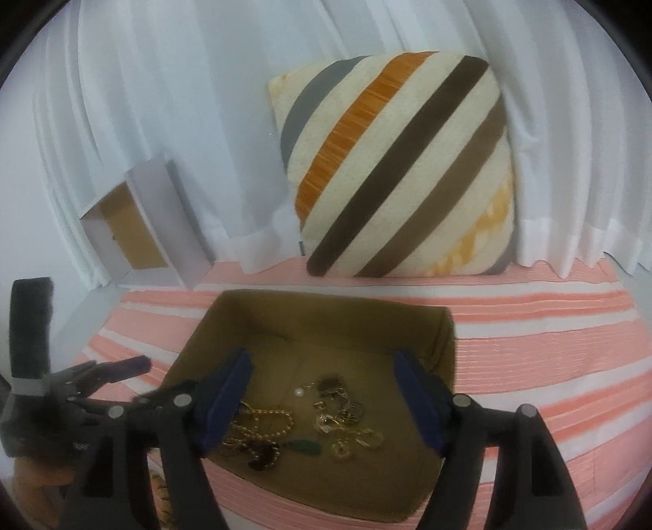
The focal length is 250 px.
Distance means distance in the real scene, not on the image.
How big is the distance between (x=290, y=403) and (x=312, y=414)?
0.107 feet

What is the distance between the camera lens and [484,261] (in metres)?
0.343

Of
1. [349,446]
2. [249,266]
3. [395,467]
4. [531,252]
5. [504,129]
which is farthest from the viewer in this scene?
[249,266]

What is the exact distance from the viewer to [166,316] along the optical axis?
0.477 metres

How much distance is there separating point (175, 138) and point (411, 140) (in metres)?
0.463

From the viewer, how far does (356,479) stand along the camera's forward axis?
0.189m

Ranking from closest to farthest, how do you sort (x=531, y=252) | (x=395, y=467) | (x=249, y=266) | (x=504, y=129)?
(x=395, y=467) → (x=504, y=129) → (x=531, y=252) → (x=249, y=266)

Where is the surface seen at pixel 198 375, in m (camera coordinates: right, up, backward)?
(-0.159, -0.122, -0.278)

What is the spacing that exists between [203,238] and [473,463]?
2.111 ft

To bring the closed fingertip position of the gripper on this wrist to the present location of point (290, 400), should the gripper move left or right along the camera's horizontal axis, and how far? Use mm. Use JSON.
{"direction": "left", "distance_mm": 39}

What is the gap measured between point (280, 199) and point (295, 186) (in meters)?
0.077

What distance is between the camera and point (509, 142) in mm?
262

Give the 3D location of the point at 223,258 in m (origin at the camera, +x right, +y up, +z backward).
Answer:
(-0.249, 0.057, -0.597)

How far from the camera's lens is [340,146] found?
1.059 ft

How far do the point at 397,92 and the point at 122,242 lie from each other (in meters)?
0.899

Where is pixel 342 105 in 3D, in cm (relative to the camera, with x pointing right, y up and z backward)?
(3.0, 25.5, -29.7)

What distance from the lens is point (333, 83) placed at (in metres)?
0.289

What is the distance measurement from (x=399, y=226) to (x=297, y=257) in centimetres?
25.0

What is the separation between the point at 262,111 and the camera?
0.359m

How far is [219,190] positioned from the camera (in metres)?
0.439

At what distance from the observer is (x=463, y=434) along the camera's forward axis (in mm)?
52

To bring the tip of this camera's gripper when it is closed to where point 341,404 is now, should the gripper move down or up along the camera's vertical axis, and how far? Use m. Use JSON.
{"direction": "down", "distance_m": 0.104}

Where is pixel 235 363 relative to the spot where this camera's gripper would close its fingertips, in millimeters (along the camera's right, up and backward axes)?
(-37, 2, 33)

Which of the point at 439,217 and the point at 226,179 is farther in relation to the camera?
the point at 226,179

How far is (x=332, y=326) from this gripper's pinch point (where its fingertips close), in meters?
0.167

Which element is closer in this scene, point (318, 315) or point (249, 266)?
point (318, 315)

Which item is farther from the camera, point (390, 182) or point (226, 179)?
point (226, 179)
